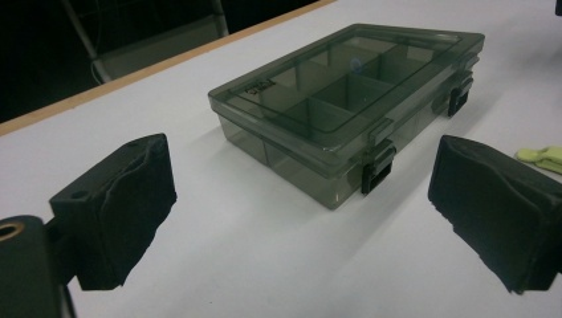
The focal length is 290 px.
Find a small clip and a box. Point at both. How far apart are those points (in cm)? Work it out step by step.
Small clip: pixel (545, 157), depth ≈ 18.6 cm
Box: pixel (322, 113), depth ≈ 20.9 cm
Difference in the image plane ≈ 14.6 cm
Depth difference = 20.9 − 18.6 = 2.3 cm
Distance = √(difference in the image plane² + depth difference²) = √(14.6² + 2.3²) = 14.8 cm
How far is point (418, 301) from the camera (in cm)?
13.8
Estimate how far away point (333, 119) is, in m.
0.201
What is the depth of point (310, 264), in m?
0.160
